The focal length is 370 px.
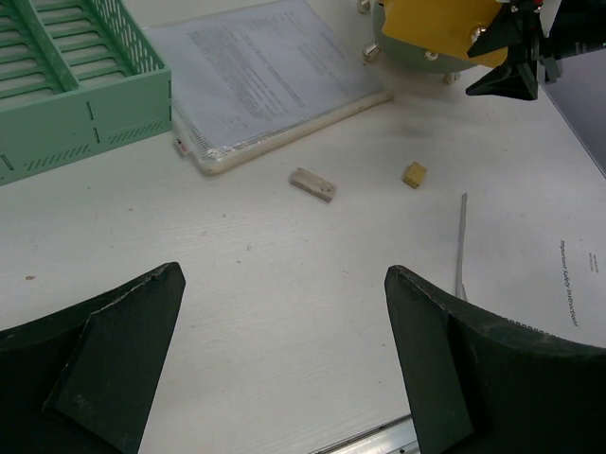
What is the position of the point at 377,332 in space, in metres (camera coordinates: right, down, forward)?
(0.087, 0.109, 0.397)

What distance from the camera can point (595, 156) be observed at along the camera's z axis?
0.66 metres

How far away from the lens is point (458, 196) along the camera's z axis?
20.43 inches

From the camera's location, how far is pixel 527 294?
18.35 inches

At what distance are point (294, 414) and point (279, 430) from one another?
19 millimetres

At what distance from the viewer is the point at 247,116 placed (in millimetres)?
466

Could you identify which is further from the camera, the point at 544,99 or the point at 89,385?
the point at 544,99

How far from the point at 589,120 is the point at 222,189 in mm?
728

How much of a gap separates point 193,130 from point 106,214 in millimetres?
134

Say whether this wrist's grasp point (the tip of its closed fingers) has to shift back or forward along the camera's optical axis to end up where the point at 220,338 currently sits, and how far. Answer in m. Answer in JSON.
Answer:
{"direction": "forward", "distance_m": 0.201}

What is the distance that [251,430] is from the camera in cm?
32.4

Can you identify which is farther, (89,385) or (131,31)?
(131,31)

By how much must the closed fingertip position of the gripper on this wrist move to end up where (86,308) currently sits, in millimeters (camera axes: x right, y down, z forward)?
(-49, 4, -53)

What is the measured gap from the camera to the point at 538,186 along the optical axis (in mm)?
577

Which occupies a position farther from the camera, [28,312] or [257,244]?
[257,244]

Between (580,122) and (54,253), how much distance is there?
0.88m

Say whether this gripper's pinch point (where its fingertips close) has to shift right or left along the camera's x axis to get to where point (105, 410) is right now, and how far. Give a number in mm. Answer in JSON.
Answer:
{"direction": "left", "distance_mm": 43}

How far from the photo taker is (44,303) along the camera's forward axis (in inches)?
12.66

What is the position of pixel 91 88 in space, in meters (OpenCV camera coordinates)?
(-0.181, -0.126, 0.325)

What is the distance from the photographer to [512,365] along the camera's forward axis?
0.203 feet

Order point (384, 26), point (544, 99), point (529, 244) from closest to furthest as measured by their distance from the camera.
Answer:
1. point (384, 26)
2. point (529, 244)
3. point (544, 99)

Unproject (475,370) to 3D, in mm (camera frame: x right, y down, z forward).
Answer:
(36, 28, 75)

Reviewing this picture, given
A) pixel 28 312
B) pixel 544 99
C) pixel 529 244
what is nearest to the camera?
pixel 28 312

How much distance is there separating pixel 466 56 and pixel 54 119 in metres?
0.47

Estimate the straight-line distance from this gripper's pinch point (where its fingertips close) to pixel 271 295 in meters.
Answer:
0.24

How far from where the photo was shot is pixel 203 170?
0.42 m

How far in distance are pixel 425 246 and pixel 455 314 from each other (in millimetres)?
393
